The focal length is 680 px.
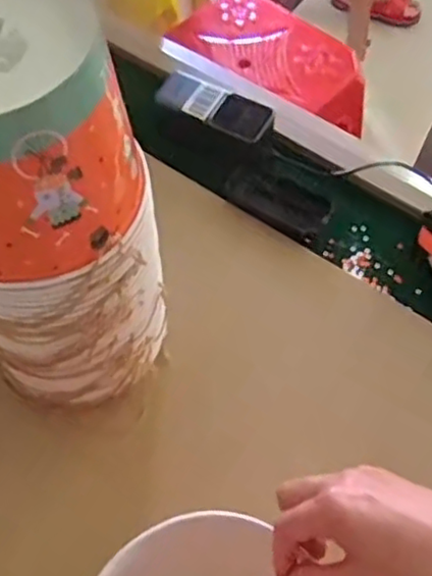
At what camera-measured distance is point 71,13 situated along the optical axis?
0.379 meters

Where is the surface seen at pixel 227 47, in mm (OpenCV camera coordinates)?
(18, -381, 1081)

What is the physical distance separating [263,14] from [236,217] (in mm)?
571

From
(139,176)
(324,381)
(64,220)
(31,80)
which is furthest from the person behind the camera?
(324,381)

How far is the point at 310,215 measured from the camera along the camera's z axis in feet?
2.336

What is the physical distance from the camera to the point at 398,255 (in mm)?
698

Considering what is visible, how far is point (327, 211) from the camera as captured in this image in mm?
716

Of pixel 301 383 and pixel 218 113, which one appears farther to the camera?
pixel 218 113

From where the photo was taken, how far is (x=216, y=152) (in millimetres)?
727

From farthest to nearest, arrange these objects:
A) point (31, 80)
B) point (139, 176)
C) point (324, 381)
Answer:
1. point (324, 381)
2. point (139, 176)
3. point (31, 80)

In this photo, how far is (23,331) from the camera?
1.601 feet

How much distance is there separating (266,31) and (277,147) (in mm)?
434

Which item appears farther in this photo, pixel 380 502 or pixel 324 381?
pixel 324 381

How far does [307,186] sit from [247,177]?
6.5 cm

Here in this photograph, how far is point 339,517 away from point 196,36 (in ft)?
2.971

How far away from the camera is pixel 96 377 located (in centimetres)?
56.0

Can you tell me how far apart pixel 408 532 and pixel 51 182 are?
10.72 inches

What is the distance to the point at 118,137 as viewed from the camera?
400mm

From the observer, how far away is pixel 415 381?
60.5cm

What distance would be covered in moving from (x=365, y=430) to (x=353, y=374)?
0.050 metres

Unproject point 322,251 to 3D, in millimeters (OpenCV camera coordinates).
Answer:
(110, -38, 708)

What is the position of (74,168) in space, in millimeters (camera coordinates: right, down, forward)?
(-78, -66, 375)

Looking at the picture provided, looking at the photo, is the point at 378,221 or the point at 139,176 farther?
the point at 378,221
